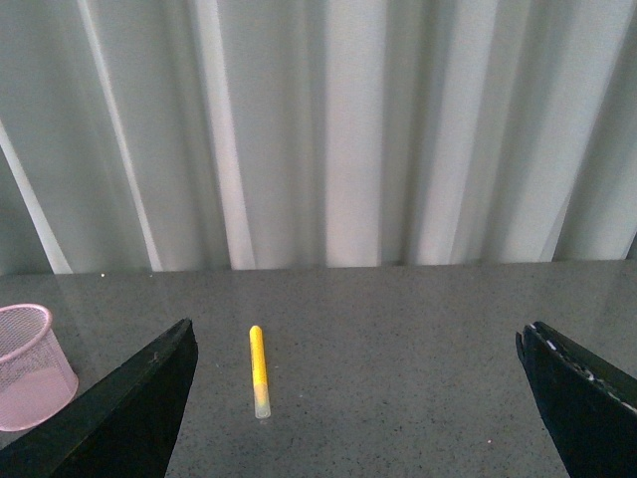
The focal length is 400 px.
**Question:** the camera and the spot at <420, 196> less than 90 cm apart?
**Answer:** Yes.

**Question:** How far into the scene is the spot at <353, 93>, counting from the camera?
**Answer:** 53.7 cm.

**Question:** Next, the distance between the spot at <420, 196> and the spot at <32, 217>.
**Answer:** 60.3 cm.

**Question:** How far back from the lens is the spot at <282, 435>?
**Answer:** 39.1 cm.

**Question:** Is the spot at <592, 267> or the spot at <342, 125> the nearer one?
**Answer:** The spot at <342, 125>.

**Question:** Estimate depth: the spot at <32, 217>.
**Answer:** 59.8 cm.

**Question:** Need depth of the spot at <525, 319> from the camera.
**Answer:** 54.5 cm.

